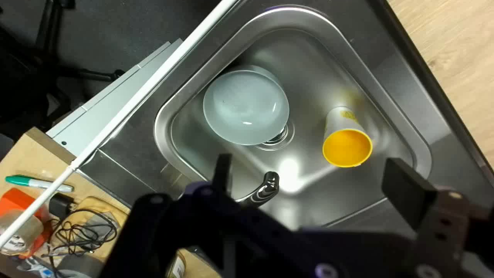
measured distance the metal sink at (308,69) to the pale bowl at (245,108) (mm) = 161
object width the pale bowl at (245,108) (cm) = 18.2
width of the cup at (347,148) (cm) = 9.9
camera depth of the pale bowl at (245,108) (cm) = 63.9
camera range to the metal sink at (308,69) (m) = 0.577
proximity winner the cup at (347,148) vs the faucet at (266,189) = faucet
